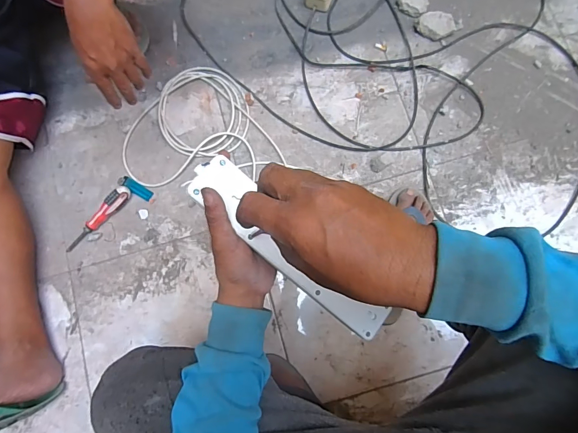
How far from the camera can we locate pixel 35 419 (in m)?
0.753

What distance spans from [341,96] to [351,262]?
68.1cm

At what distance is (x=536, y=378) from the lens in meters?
0.305

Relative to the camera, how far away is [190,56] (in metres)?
0.872

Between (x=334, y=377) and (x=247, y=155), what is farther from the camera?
(x=247, y=155)

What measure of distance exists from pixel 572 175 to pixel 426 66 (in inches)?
15.39

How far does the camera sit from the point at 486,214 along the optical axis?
756 mm

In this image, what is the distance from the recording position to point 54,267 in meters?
0.806

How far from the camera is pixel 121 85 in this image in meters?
0.597

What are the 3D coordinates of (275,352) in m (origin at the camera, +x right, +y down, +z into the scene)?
(-0.026, 0.271, 0.739)

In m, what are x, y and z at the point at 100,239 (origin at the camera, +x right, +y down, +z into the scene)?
(-0.402, 0.048, 0.805)

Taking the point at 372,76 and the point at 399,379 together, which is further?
the point at 372,76

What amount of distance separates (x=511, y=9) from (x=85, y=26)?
2.891ft

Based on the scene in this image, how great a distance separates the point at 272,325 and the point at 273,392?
279 millimetres

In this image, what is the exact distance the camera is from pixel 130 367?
0.406 meters

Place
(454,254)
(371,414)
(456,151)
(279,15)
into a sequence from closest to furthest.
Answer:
(454,254)
(371,414)
(456,151)
(279,15)

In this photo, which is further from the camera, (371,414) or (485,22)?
(485,22)

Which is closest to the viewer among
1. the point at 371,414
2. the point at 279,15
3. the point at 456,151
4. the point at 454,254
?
the point at 454,254

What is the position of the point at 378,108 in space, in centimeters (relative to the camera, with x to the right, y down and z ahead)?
(20.2, -24.2, 81.6)

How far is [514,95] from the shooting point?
2.625 ft

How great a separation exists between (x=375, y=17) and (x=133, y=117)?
604 millimetres

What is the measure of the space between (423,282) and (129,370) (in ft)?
1.110

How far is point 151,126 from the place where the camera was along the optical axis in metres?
0.841
